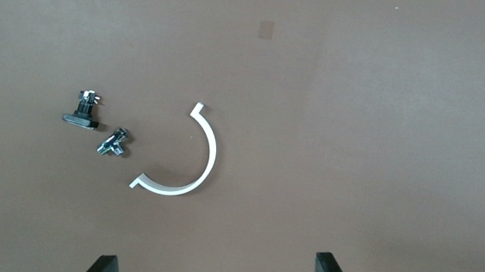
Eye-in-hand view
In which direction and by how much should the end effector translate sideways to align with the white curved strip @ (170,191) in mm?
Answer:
left 112 mm
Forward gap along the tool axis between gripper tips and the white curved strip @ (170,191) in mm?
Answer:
420 mm
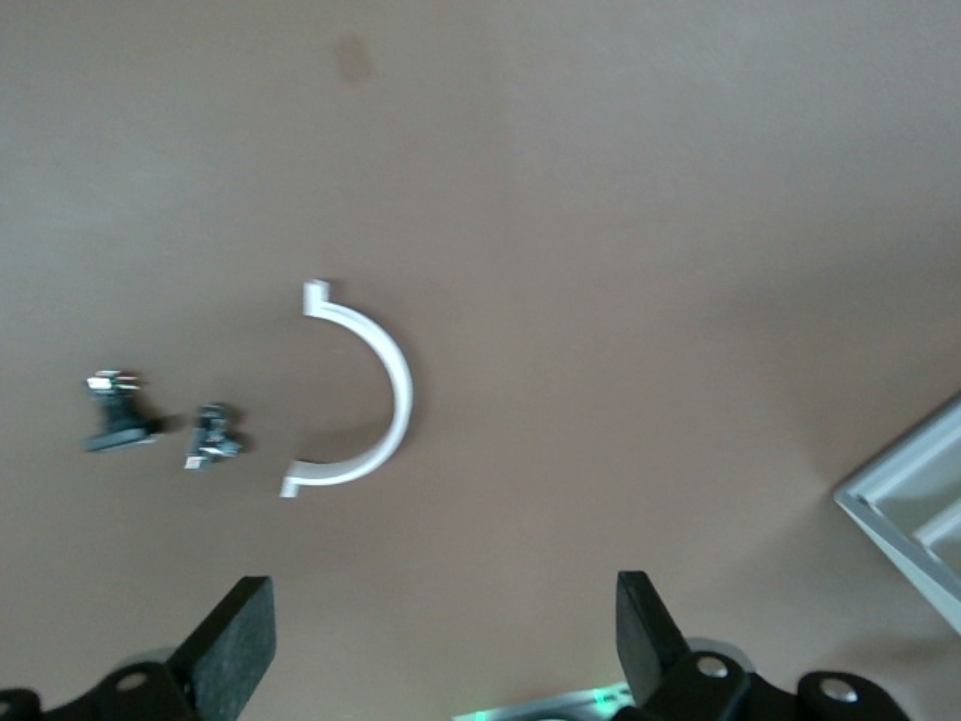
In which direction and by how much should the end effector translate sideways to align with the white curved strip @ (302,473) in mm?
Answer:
left 154 mm
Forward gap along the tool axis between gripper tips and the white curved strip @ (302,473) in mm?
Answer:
351 mm
